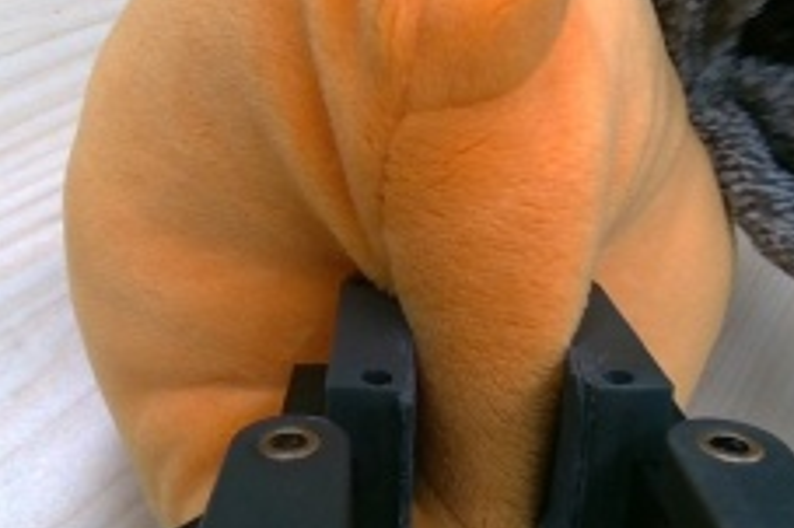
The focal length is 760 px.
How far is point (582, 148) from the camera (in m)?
0.074
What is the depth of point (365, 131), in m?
0.077
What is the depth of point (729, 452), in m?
0.070
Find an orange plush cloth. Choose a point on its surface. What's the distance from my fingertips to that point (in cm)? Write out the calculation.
Where the fingertips would meet: pixel (463, 341), depth ≈ 11.4 cm
Orange plush cloth: pixel (386, 110), depth ≈ 7.5 cm
Forward = object depth - fingertip depth = 7.5 - 11.4 = -3.9 cm
Right of the fingertips ≈ -1.1 cm
Down from the fingertips ≈ -2.5 cm
Distance = √(forward² + right² + down²) = √((-3.9)² + (-1.1)² + (-2.5)²) = 4.8 cm
